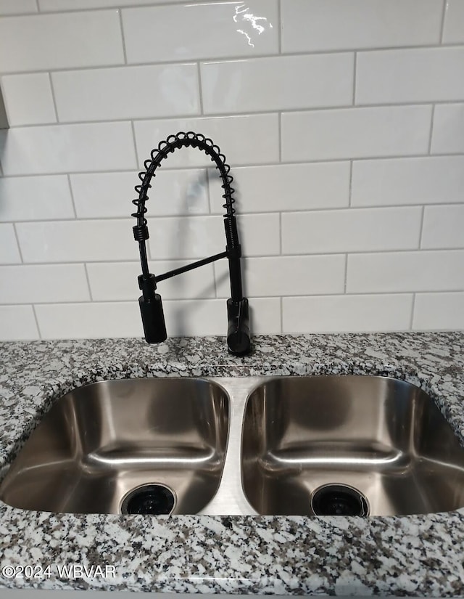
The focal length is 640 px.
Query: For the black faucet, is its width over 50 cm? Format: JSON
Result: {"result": false}
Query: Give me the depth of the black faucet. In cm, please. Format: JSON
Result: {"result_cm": 127}
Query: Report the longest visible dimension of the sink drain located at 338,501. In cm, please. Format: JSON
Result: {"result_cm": 11}
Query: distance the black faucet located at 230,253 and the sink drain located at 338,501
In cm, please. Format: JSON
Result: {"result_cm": 53}
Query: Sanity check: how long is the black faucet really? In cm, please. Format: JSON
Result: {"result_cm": 42}
